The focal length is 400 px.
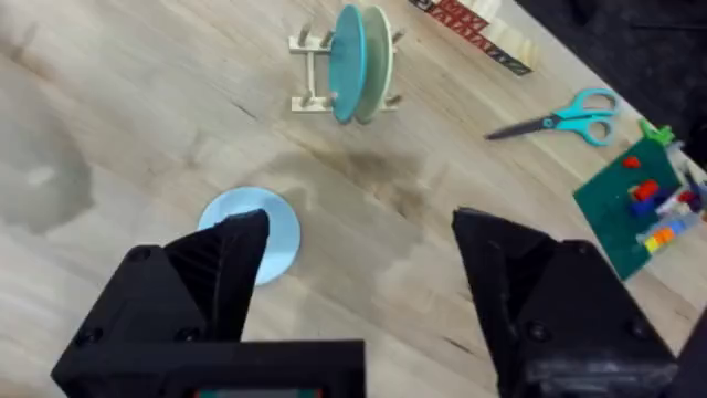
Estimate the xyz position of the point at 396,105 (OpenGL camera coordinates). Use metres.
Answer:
(0.044, 0.102, -0.471)

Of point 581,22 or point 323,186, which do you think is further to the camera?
point 581,22

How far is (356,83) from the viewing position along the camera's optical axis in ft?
1.246

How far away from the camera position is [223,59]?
45.1 centimetres

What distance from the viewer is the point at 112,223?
43.7 cm

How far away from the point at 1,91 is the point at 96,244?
178mm

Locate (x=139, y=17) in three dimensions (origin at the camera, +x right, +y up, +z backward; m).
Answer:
(-0.232, 0.187, -0.429)

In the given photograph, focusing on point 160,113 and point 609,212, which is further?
point 609,212

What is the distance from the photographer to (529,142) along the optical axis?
0.544 meters

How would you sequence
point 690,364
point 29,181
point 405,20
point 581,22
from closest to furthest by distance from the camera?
point 29,181 < point 405,20 < point 690,364 < point 581,22

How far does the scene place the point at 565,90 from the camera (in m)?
0.551

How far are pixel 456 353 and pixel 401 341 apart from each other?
82 mm

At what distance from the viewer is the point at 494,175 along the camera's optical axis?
0.536 m

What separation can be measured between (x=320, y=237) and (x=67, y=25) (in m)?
0.347

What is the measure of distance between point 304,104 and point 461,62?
21.1cm

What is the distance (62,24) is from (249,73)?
18.9 centimetres

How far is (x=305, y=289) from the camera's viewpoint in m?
0.489

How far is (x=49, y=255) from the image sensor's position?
1.396ft

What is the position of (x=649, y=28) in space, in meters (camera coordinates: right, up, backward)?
(1.140, 0.649, -1.582)

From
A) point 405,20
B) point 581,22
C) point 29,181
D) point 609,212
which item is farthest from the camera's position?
point 581,22

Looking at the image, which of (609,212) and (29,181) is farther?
(609,212)

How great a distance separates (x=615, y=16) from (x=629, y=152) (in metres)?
1.312

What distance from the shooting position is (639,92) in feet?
5.297
